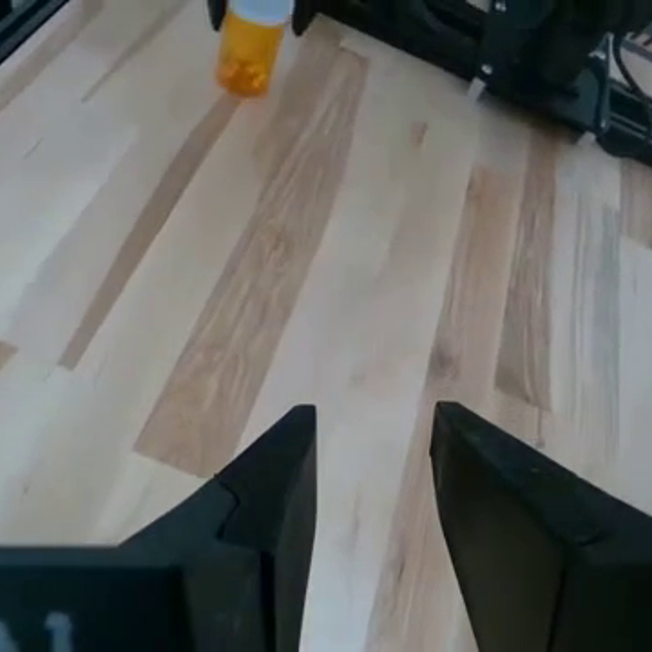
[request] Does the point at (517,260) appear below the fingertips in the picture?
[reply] nope
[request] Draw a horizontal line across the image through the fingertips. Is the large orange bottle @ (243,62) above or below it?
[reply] above
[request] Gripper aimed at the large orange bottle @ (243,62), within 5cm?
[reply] nope
